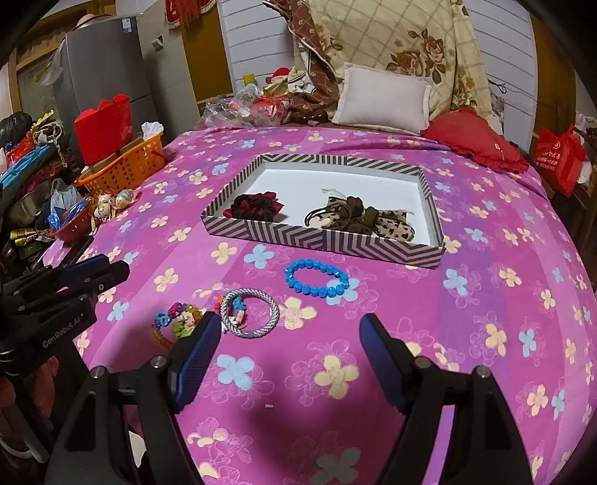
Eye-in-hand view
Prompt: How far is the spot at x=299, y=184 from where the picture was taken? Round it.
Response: around 40 cm

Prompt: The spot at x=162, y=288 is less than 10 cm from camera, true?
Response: no

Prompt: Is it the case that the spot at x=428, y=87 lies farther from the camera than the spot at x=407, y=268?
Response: yes

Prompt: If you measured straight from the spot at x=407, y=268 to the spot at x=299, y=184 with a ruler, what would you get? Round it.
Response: around 25 cm

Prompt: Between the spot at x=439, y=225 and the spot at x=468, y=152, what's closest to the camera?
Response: the spot at x=439, y=225

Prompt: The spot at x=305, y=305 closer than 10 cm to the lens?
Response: no

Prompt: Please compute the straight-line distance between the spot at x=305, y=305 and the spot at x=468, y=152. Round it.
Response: around 68 cm

